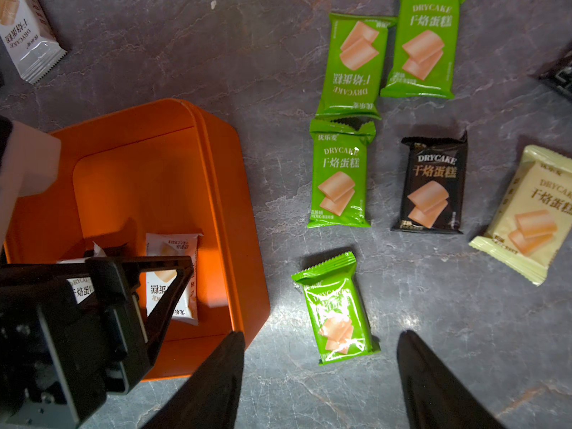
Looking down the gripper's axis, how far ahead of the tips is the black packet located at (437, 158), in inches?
4.4
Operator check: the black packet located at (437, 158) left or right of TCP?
right
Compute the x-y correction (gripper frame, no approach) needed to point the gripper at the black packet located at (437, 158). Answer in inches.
3.4 to the right and 1.6 up
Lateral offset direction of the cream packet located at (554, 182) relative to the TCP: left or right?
right
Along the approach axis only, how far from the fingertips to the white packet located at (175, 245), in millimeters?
123
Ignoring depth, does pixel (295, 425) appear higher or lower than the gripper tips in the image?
lower
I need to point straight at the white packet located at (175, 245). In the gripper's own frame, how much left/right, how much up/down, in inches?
5.3 to the left and 1.6 down
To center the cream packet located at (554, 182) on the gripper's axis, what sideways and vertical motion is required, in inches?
6.5 to the right and 1.1 up
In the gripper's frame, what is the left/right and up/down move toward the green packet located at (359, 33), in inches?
1.2 to the right and 4.7 up
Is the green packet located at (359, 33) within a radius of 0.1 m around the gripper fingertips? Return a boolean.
false
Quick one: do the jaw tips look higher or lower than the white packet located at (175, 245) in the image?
lower
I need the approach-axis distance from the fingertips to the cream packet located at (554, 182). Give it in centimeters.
9.9
